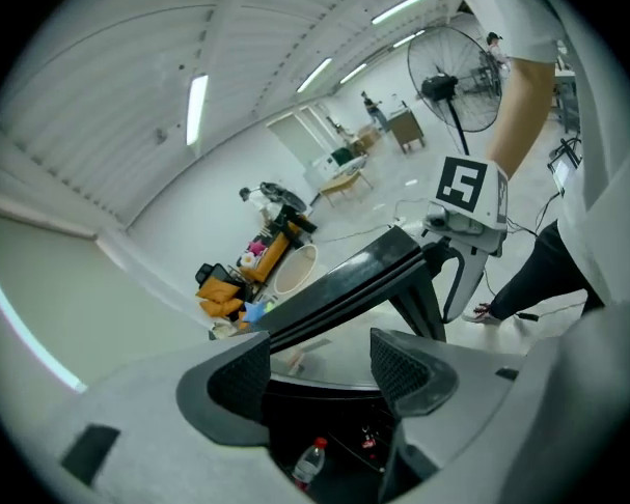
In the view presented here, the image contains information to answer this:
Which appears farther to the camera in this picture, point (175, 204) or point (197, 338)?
point (175, 204)

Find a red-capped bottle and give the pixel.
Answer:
[308,463]

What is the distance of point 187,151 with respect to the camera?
223.5cm

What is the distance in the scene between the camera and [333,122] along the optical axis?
5165 millimetres

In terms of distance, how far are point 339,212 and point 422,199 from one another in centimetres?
150.0

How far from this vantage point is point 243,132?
312.8 centimetres

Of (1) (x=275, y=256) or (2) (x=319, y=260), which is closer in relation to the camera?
(2) (x=319, y=260)

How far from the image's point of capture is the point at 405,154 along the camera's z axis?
8.663 ft

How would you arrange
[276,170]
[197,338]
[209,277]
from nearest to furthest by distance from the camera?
[197,338]
[209,277]
[276,170]

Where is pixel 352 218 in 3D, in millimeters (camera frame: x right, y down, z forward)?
(584, -531, 2398)

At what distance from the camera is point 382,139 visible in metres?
4.307

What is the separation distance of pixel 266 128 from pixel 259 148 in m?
0.772

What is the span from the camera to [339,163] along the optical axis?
4412mm

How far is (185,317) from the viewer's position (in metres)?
1.555

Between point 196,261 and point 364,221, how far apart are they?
304.8 cm

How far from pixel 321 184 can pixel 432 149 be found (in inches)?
110.45

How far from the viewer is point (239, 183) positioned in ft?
10.272

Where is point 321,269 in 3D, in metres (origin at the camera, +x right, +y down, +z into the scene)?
(0.056, 0.155, 1.409)
